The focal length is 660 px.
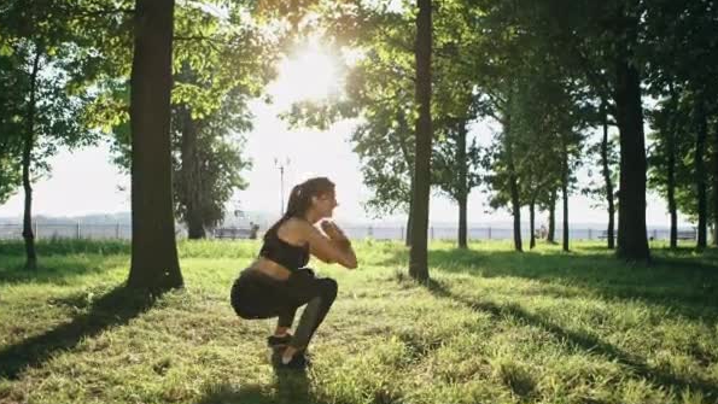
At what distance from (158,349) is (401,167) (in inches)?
1264

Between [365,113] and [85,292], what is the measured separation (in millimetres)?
8009

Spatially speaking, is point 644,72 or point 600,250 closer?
point 644,72

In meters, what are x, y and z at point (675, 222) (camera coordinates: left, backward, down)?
(-15.92, -33.51, 1.03)

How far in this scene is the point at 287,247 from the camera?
5918mm

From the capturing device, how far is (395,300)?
10.6 meters

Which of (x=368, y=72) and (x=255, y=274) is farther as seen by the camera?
(x=368, y=72)

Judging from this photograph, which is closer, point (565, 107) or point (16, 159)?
point (565, 107)

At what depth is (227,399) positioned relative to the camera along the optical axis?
525cm

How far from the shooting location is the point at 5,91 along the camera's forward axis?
17918 millimetres

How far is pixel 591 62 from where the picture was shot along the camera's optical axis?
67.2 ft

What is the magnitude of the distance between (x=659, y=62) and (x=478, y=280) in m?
5.67

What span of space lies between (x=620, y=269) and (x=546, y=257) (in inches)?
230

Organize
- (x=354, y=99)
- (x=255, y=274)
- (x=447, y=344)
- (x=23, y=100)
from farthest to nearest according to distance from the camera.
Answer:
1. (x=23, y=100)
2. (x=354, y=99)
3. (x=447, y=344)
4. (x=255, y=274)

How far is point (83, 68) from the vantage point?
40.8 feet

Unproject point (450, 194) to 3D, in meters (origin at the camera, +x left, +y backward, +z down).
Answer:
(-5.09, -36.87, -0.40)

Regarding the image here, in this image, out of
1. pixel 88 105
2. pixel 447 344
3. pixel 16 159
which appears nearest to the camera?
pixel 447 344

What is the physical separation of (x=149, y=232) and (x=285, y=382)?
5853 millimetres

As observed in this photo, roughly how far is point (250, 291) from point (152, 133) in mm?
5573

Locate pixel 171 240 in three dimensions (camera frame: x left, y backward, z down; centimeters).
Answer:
(310, -1100, 64)

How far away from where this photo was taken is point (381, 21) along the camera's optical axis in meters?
14.5

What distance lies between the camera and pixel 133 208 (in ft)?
35.5

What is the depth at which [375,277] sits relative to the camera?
47.0 ft
